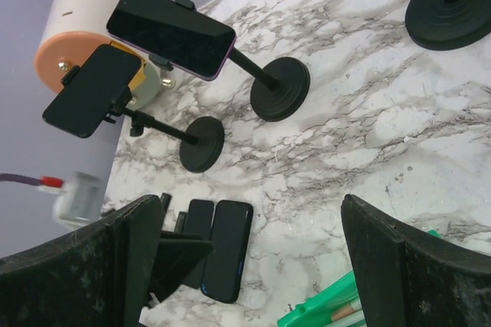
hand lateral shift for the black phone at (x=91, y=90) = left by 22.9 centimeters
end effector to the black phone at (x=91, y=90) axial = 27.5 centimeters
the pink-edged phone at (x=170, y=31) left-right relation to gripper = left
